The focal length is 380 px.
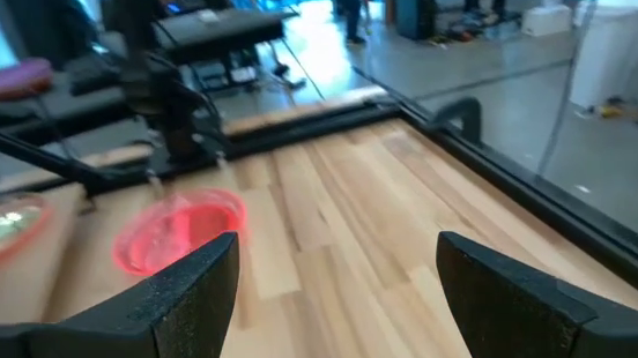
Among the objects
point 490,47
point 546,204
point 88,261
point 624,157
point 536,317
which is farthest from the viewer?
point 490,47

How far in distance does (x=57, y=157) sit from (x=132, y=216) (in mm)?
157

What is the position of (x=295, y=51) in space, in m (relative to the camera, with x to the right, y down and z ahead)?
(-0.288, -1.522, 4.467)

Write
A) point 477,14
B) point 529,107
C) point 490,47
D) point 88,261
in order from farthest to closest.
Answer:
point 477,14 > point 490,47 > point 529,107 > point 88,261

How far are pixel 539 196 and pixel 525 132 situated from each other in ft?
6.975

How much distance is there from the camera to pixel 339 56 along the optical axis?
4.289 metres

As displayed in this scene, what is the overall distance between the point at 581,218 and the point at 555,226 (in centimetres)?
2.3

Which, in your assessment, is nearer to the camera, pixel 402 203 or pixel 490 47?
pixel 402 203

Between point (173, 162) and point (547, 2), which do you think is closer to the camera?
point (173, 162)

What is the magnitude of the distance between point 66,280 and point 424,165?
0.456 m

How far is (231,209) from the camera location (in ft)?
1.547

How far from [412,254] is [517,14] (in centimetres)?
474.2

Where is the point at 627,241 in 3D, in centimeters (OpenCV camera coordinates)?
(26.6, 5.5, 33.0)

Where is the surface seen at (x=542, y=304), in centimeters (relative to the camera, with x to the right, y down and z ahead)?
(4.0, 2.2, 6.8)

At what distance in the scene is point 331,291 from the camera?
1.126ft

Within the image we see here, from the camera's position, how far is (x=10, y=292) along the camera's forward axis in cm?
34.0

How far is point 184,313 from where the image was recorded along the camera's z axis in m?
0.066

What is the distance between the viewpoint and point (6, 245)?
1.316 feet

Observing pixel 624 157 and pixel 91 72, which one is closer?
pixel 91 72

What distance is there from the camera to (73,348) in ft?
0.128

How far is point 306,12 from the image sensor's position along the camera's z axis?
4843 millimetres

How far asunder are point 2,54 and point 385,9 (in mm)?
4415

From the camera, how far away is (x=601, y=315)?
0.062 m
